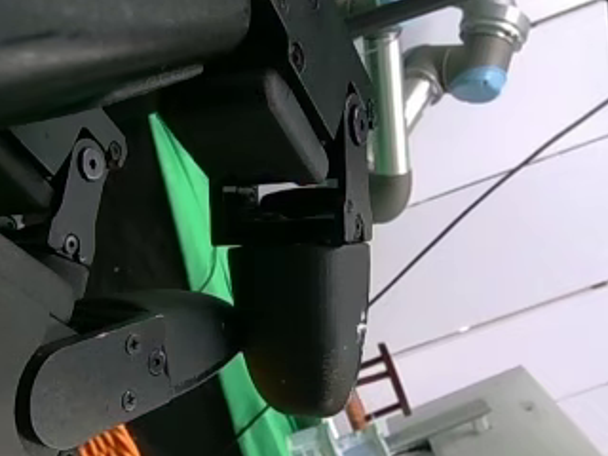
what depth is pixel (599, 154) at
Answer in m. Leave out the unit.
2.16
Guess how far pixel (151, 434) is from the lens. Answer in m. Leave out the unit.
0.91
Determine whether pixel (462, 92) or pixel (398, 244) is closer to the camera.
pixel (462, 92)
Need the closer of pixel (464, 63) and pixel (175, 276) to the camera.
pixel (175, 276)
